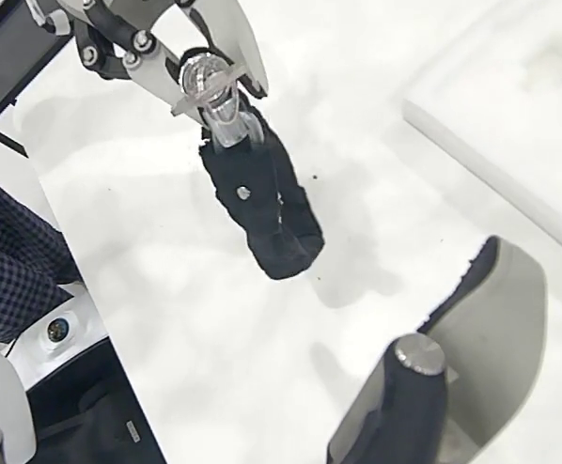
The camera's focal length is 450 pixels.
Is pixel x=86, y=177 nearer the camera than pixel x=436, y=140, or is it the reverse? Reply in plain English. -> It looks like pixel x=436, y=140 is nearer.
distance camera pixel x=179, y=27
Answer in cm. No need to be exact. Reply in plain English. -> 62 centimeters, roughly.
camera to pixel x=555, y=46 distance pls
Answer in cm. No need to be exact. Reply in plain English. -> Looks like 42 centimeters.
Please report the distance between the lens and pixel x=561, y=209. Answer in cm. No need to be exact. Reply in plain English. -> The depth is 38 centimeters.
